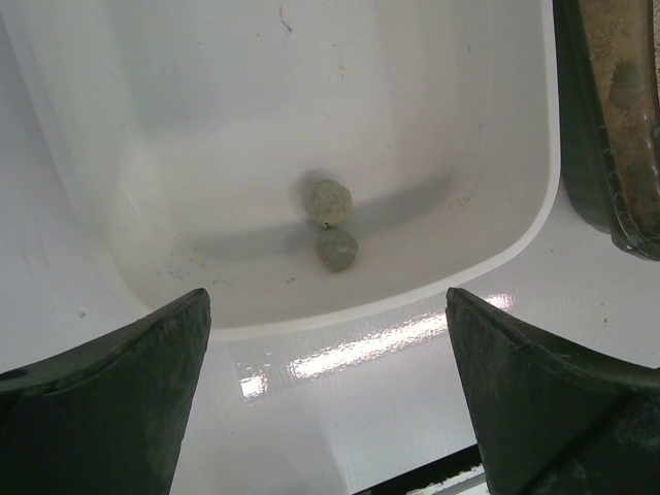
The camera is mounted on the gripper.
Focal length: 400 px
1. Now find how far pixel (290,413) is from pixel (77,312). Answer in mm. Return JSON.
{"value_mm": 169}
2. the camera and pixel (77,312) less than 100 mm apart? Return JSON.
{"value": false}
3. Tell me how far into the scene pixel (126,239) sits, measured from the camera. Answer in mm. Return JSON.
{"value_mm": 218}
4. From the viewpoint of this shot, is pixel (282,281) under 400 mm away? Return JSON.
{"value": true}
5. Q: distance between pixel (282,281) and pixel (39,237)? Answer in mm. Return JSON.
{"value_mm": 158}
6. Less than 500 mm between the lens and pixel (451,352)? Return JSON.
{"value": true}
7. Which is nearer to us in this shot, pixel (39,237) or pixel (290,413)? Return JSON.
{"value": "pixel (39,237)"}
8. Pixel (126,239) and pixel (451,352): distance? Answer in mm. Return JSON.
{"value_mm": 263}
